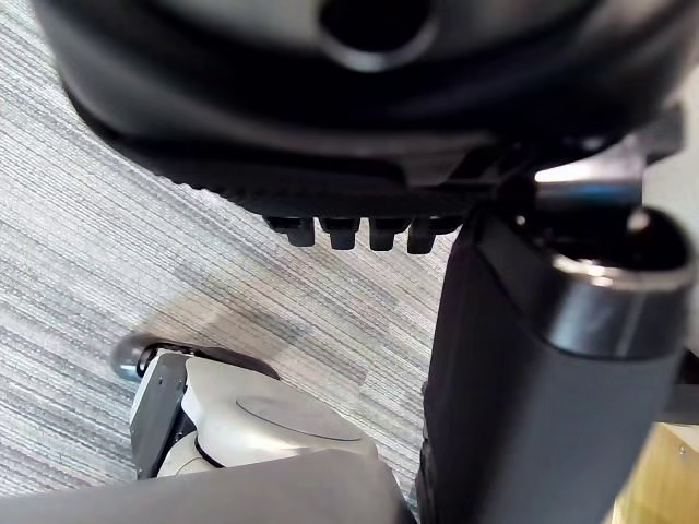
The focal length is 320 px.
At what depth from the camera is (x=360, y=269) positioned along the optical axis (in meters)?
0.500

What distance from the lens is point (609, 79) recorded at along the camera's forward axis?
41mm

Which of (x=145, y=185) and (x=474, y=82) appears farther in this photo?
(x=145, y=185)

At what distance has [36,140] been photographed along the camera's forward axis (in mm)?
382

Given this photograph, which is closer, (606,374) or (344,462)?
(606,374)

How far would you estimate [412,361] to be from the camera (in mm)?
510

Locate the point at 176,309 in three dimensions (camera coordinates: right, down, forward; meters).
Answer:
(-0.236, 0.042, 0.412)

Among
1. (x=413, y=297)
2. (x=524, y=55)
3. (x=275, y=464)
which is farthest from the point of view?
(x=413, y=297)

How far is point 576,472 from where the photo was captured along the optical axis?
53mm

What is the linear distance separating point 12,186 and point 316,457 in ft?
1.648

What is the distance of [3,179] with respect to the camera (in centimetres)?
36.7

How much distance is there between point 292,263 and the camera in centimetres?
46.3

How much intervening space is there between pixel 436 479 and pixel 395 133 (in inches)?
2.69

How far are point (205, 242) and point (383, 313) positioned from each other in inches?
10.69

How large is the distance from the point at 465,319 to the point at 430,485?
3.8cm

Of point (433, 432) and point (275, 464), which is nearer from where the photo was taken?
point (433, 432)

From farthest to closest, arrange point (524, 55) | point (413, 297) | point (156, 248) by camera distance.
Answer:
point (413, 297) → point (156, 248) → point (524, 55)

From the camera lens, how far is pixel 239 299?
43.3 cm

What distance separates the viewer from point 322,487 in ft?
0.285

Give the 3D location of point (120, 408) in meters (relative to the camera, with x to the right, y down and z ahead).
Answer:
(-0.296, 0.163, 0.397)

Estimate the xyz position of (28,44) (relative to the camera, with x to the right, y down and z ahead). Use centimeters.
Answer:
(-41.4, -28.9, 38.6)

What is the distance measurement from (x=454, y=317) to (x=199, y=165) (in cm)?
5.5

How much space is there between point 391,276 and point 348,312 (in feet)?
0.304
